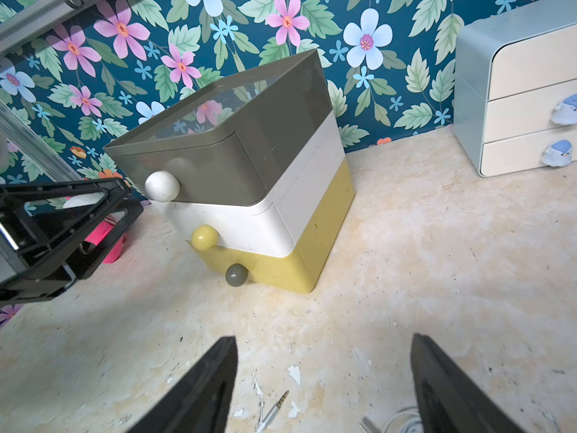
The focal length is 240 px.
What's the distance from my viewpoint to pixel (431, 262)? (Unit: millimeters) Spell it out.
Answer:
Two hundred seventy-three millimetres
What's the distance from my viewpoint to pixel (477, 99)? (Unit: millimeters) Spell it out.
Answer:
Two hundred ninety millimetres
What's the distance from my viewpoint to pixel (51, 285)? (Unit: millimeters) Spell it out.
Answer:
One hundred ninety-two millimetres
